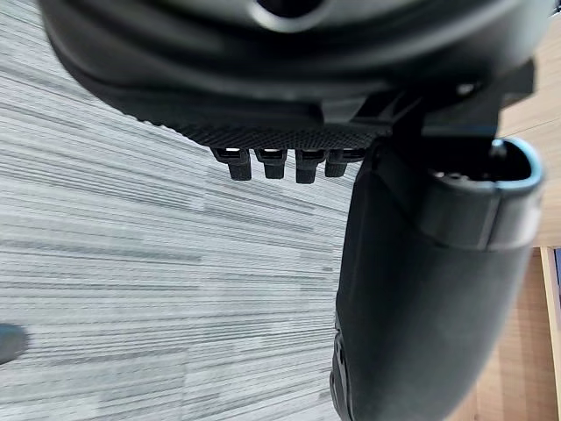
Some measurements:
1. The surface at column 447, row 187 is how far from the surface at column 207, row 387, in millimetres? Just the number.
773
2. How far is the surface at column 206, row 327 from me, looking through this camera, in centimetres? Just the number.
67.2
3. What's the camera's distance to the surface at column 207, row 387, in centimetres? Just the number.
65.4
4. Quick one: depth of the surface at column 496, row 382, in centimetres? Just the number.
100.1
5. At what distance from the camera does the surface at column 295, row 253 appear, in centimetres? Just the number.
87.6
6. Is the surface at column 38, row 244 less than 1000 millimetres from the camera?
Yes
